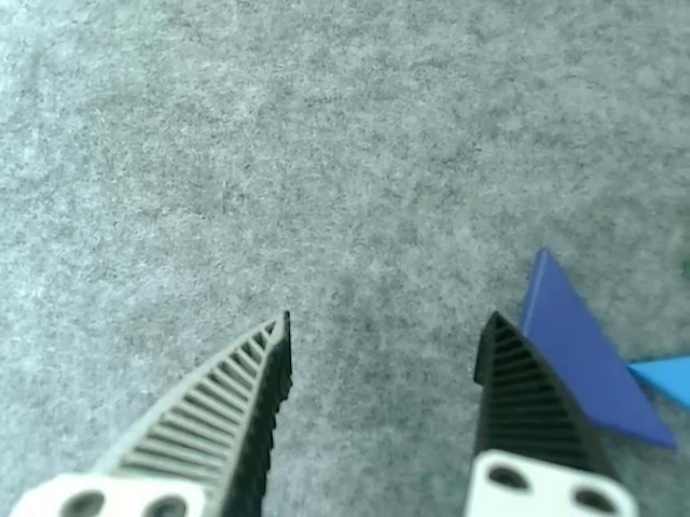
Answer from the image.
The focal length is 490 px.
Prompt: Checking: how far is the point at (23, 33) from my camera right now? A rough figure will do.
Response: Approx. 19 centimetres

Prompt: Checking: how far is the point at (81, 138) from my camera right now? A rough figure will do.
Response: Approx. 18 centimetres

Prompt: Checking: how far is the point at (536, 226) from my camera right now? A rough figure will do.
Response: Approx. 15 centimetres

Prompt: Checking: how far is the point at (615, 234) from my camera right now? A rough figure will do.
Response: Approx. 15 centimetres

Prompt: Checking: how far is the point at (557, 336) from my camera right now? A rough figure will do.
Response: Approx. 13 centimetres

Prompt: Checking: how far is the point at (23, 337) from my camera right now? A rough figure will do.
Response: Approx. 16 centimetres

